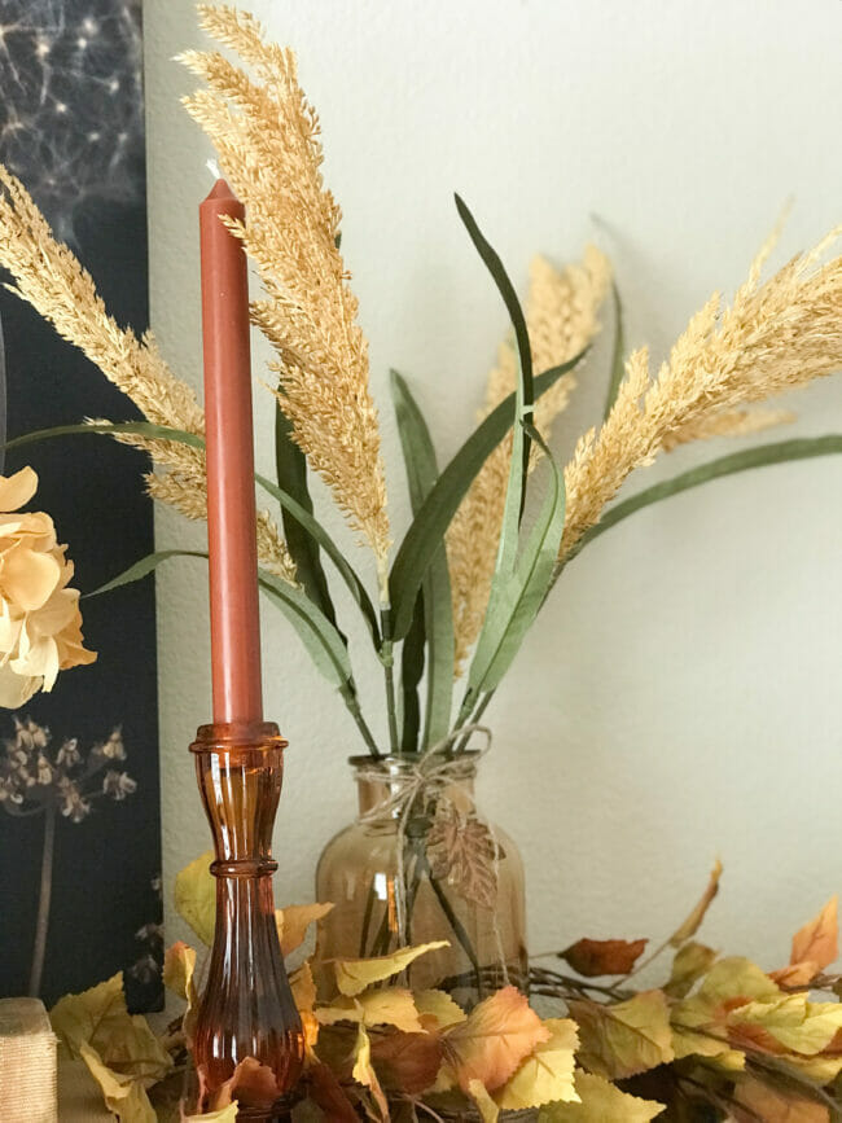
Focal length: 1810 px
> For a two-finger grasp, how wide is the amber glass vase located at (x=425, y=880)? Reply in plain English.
4 inches or so.
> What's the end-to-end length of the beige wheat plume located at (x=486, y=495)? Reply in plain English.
Roughly 9 inches.
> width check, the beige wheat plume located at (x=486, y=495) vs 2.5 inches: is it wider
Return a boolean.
false
